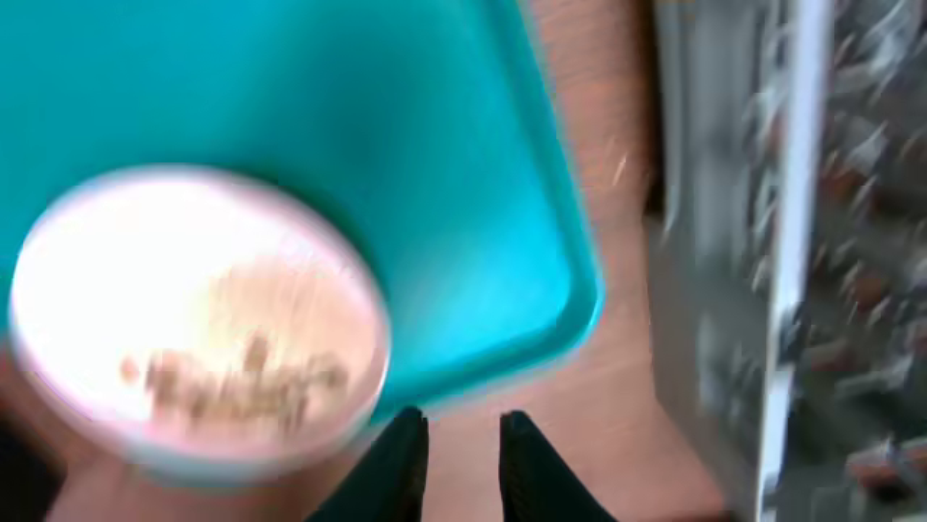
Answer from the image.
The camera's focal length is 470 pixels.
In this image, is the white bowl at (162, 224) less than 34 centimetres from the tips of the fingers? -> yep
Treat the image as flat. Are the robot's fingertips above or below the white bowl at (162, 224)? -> below
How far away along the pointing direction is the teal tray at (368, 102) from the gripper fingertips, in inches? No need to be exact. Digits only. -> 6
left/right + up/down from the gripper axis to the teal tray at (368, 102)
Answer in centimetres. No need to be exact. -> 4 to the left and 4 up
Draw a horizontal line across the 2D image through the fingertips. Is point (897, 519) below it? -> yep
